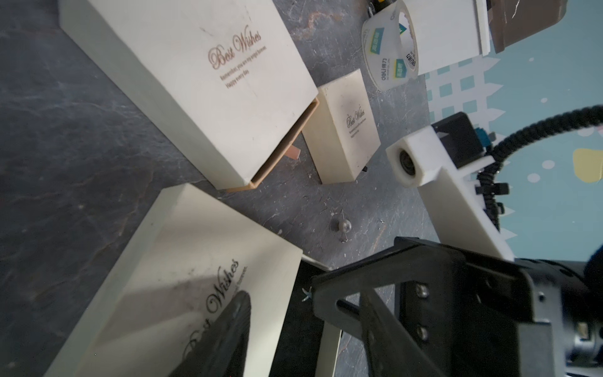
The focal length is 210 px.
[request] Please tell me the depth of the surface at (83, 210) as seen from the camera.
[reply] 8.9 cm
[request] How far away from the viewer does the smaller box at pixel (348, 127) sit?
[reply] 18.6 cm
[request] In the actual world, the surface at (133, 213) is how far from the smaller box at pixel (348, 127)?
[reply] 16.0 cm
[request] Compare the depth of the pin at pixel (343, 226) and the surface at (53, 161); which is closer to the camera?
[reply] the surface at (53, 161)
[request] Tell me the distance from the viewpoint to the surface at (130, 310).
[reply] 7.0 cm
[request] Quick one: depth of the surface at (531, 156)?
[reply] 50.9 cm
